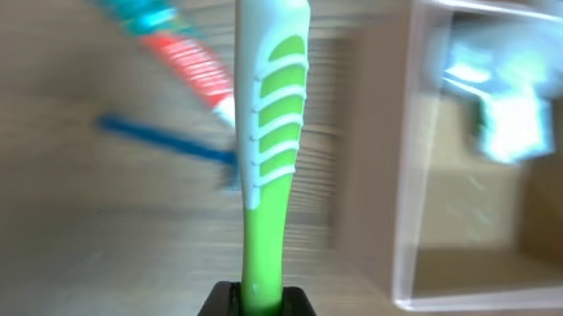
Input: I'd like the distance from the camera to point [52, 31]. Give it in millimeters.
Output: 277 millimeters
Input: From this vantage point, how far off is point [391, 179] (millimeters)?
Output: 270 millimeters
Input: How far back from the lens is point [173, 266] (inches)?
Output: 12.7 inches
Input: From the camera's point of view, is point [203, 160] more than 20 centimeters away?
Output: yes
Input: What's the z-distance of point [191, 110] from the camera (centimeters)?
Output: 31.0 centimeters
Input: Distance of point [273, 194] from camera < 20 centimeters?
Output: yes
